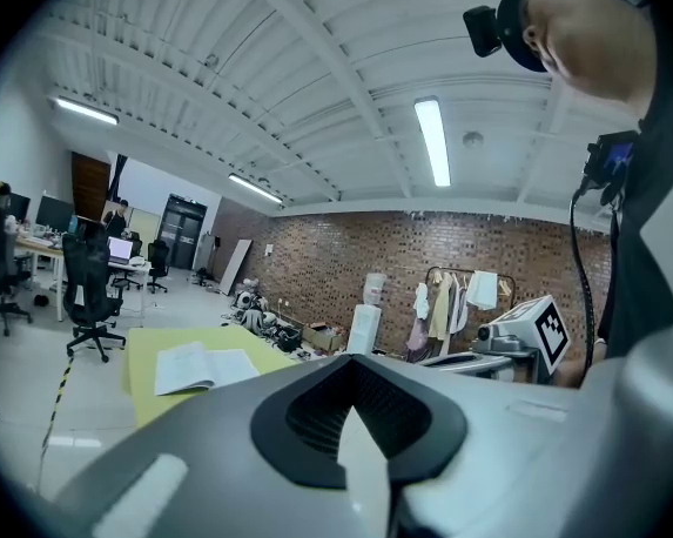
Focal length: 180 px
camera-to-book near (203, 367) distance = 44 cm.
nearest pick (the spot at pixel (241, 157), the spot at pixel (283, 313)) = The spot at pixel (241, 157).
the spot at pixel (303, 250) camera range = 379 cm.
